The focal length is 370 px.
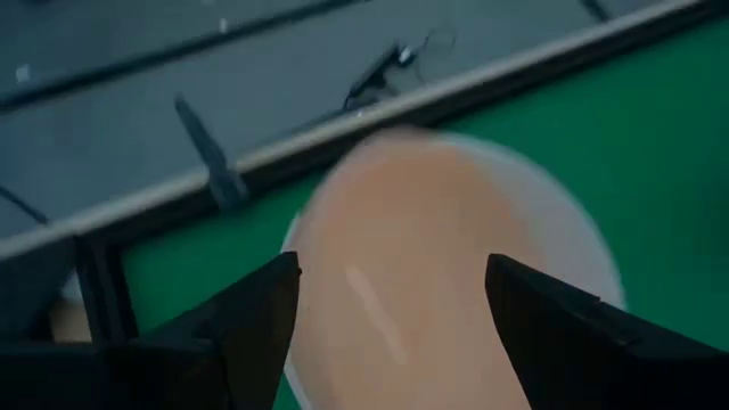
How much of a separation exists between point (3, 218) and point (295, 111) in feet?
3.156

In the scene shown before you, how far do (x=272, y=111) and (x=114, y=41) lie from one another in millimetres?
686

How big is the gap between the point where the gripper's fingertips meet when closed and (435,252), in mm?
134

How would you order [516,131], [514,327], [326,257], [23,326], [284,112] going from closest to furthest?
[514,327]
[326,257]
[23,326]
[516,131]
[284,112]

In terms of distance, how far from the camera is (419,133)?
1.082ft

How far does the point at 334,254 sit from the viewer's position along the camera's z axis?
0.215m

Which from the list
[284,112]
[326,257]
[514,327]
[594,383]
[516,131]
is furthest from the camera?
[284,112]

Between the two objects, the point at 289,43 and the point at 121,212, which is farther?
the point at 289,43

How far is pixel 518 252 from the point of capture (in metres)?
0.229

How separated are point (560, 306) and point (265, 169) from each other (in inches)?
10.03

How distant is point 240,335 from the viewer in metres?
0.066

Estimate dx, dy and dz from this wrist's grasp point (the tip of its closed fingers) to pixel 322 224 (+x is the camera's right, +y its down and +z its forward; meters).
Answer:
(-0.035, -0.010, 0.100)

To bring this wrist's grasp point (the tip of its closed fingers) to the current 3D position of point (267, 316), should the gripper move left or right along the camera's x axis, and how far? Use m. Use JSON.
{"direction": "left", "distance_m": 0.031}

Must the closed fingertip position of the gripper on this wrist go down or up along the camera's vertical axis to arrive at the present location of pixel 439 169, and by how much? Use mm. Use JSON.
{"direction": "up", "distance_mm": 44}

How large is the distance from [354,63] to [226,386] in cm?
143.5

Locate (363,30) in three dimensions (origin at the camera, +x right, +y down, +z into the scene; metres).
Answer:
(-0.014, -0.696, 1.434)

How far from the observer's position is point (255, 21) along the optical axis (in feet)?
4.687

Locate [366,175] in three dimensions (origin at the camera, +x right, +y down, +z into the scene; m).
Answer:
(-0.001, -0.019, 0.220)

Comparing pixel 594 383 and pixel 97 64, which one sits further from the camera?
pixel 97 64

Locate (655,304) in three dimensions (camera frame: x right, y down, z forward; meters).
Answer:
(0.229, 0.077, 0.290)

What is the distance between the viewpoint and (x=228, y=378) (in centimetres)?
6.2

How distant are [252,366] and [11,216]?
4.965ft

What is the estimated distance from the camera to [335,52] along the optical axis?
1.390 meters

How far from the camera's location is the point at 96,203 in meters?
1.153

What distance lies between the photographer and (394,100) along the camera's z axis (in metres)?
0.335

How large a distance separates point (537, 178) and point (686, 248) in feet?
0.639

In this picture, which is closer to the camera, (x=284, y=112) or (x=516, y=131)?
(x=516, y=131)
